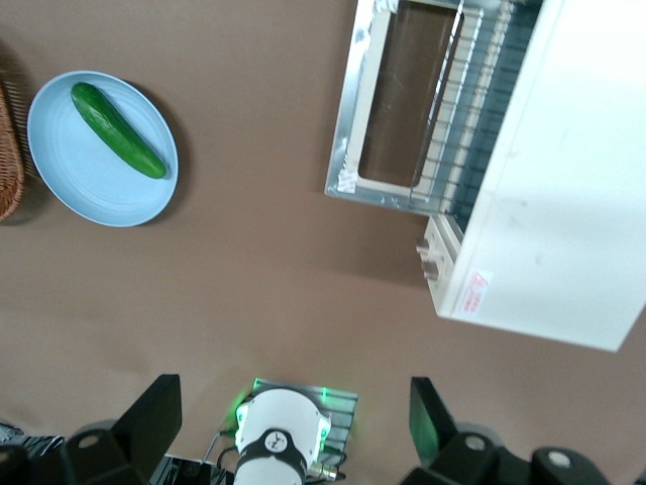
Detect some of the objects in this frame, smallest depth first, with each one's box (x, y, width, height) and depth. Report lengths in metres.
1. white toaster oven: [325, 0, 321, 351], 0.340 m
2. green cucumber: [71, 82, 96, 97], 0.527 m
3. brown wicker basket: [0, 81, 24, 140], 0.586 m
4. light blue plate: [27, 71, 152, 156], 0.597 m

